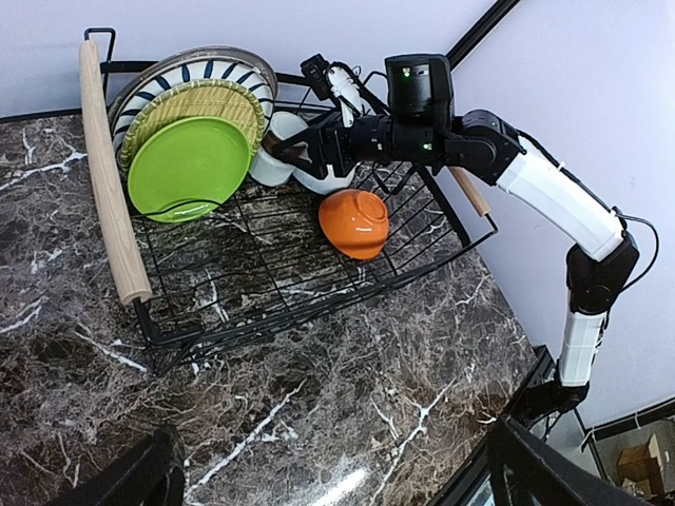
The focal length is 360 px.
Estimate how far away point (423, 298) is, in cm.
60.9
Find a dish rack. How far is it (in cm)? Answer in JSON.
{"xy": [239, 274], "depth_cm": 44.2}
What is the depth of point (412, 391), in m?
0.49
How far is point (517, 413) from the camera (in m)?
0.58
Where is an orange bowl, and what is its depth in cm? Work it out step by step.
Pixel: (352, 215)
Endpoints: (320, 224), (388, 224)
Span in pixels = 388 − 320 = 68 px
Real span ≈ 9.9 cm
Depth = focal length × real span / span in pixels = 360 × 9.9 / 68 = 52.4 cm
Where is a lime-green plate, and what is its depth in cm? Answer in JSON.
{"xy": [195, 160], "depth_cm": 38.4}
